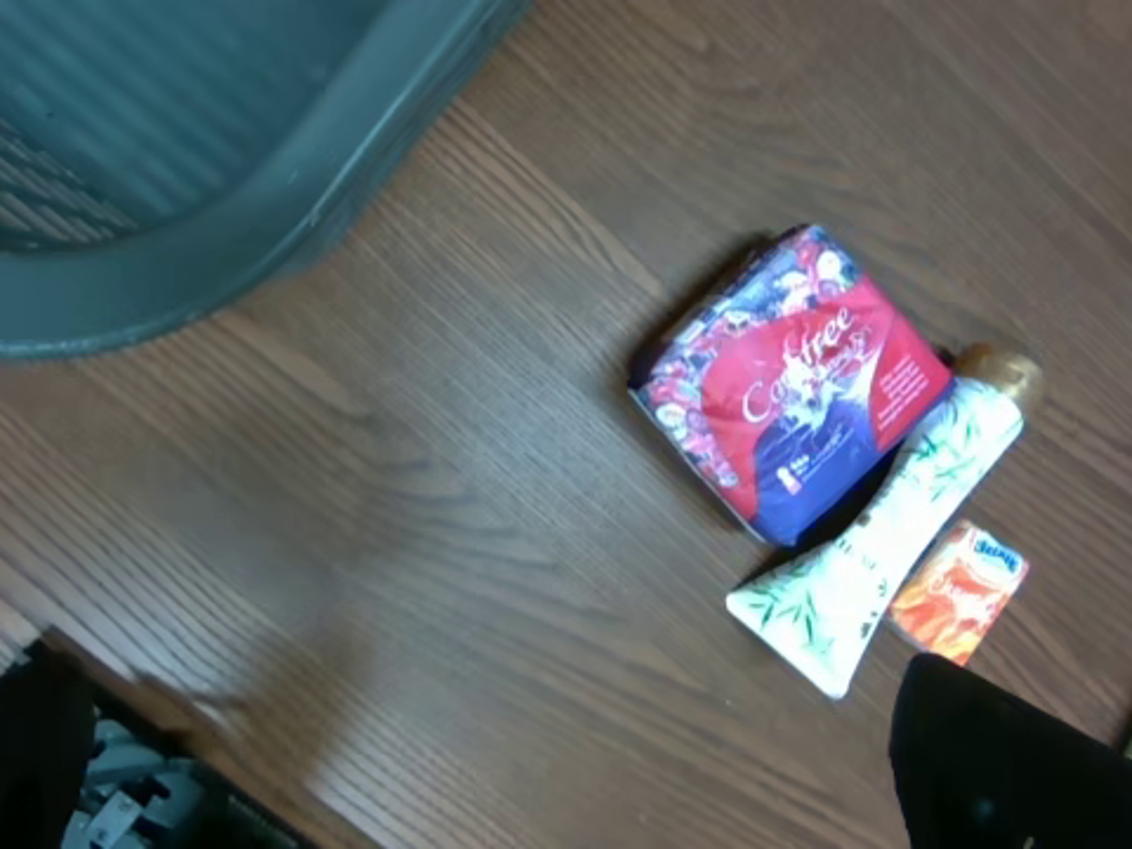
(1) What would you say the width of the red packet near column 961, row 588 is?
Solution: About 2.0 inches, judging by the image.
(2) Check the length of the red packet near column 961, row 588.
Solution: I'd put the red packet near column 961, row 588 at 2.9 inches.
